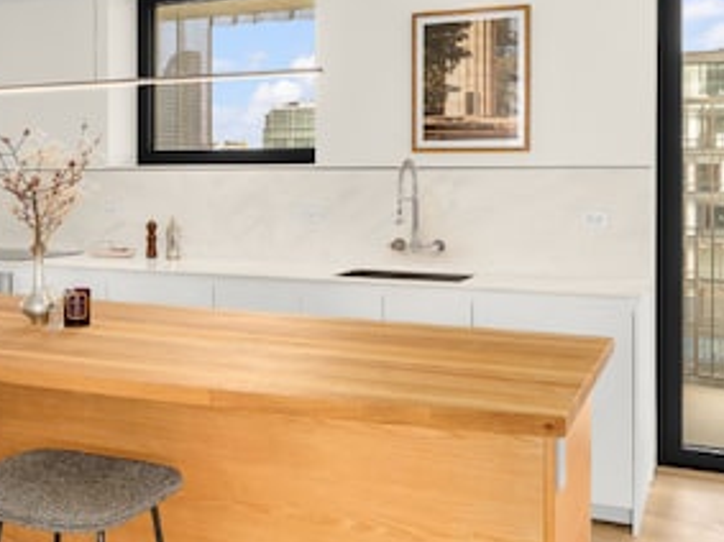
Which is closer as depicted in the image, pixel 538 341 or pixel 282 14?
pixel 538 341

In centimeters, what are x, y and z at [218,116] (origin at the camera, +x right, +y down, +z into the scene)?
(-80, -86, 507)

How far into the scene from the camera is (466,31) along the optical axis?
423 centimetres

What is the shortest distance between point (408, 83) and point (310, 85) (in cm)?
65

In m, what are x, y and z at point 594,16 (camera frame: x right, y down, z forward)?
(1.00, -1.10, 4.01)

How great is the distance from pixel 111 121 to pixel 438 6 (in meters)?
1.97

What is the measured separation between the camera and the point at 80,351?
7.54ft

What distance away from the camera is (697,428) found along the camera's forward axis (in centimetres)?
440

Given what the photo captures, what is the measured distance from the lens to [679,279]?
4.31 metres

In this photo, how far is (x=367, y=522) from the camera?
7.05 feet

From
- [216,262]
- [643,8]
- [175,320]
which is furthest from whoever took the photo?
[216,262]

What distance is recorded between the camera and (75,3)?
5063 mm

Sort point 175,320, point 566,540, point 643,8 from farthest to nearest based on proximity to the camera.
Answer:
point 643,8, point 175,320, point 566,540

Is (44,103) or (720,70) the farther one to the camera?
(44,103)

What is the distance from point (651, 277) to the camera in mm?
4067

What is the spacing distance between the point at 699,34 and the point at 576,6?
0.61 metres

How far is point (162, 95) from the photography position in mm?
5180

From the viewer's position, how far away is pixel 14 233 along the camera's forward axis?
534cm

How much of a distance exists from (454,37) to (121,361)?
2.63 meters

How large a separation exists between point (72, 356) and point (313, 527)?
700 millimetres

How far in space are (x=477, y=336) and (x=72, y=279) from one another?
265 cm

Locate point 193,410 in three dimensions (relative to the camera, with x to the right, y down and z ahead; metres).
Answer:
(-0.42, 0.34, 2.32)
